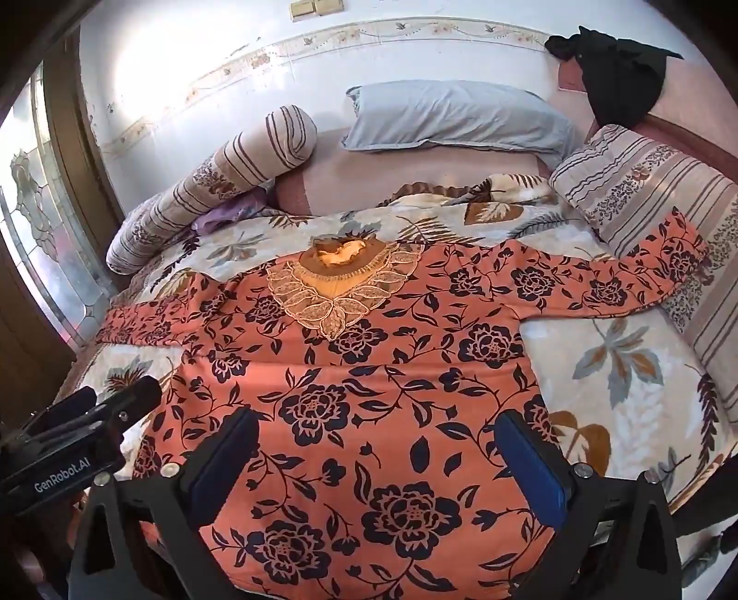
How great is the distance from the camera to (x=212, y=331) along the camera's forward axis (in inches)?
15.54

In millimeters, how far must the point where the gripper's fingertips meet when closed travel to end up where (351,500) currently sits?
139

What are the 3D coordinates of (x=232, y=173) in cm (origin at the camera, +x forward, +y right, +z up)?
(51.5, -31.8, 34.1)

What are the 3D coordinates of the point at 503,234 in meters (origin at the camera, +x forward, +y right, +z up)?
(0.488, 0.251, 0.174)

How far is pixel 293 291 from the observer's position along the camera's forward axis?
446 mm

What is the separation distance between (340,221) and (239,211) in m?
0.273

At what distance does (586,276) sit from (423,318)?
0.297 metres

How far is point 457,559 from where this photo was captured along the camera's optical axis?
16.0cm

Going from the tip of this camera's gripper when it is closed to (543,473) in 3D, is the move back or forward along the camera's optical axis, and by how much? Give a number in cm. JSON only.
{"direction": "back", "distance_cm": 6.1}

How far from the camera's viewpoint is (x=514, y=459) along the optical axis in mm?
90

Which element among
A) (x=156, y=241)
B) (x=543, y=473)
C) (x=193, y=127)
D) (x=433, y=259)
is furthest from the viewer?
(x=193, y=127)

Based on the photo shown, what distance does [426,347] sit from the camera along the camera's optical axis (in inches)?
12.83

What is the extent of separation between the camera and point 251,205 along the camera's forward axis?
645mm

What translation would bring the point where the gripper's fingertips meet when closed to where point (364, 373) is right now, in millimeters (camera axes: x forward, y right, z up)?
(158, -11, -13)

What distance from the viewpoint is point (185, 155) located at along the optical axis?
78.4 cm

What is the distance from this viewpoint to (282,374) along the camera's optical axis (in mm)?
306

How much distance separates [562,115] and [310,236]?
2.342 ft

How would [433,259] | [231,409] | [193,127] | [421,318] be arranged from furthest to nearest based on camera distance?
[193,127]
[433,259]
[421,318]
[231,409]

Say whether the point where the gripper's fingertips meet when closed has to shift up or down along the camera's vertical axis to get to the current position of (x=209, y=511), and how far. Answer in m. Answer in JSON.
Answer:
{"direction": "down", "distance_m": 0.021}

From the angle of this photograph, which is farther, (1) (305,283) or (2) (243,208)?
(2) (243,208)

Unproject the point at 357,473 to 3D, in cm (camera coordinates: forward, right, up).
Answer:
(22.6, -1.4, -13.0)

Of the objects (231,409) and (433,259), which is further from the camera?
(433,259)

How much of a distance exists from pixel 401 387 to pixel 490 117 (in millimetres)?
611

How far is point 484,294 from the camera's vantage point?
1.218 feet

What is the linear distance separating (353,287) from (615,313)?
406 millimetres

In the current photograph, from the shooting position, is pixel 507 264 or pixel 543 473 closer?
pixel 543 473

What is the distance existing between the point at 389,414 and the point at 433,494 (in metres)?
0.088
